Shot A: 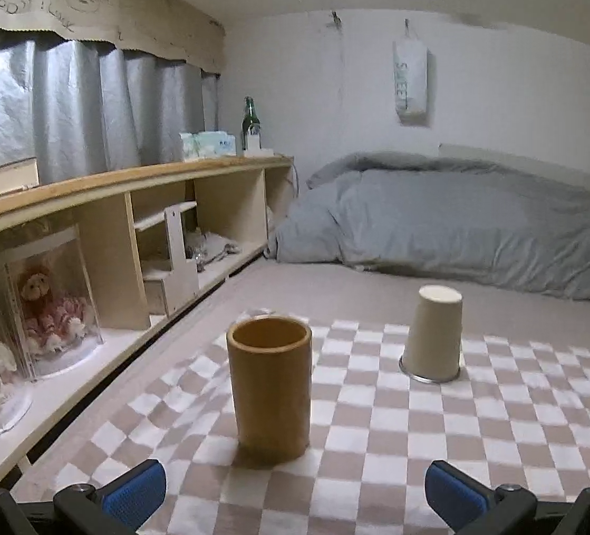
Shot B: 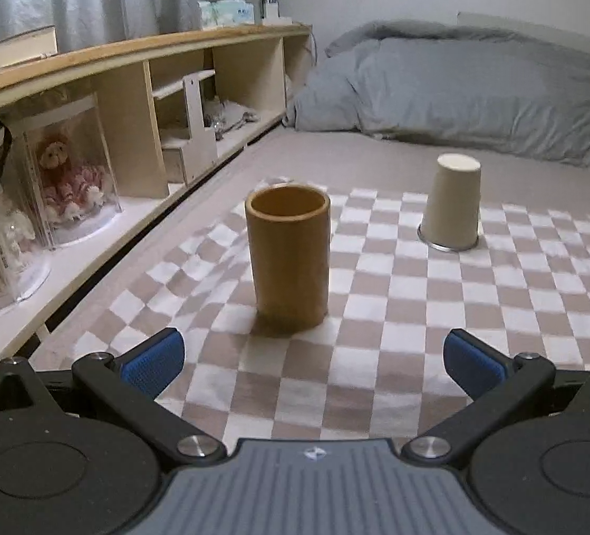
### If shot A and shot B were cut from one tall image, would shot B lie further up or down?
Down.

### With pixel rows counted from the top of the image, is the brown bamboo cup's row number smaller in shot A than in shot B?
No.

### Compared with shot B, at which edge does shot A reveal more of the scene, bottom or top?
Top.

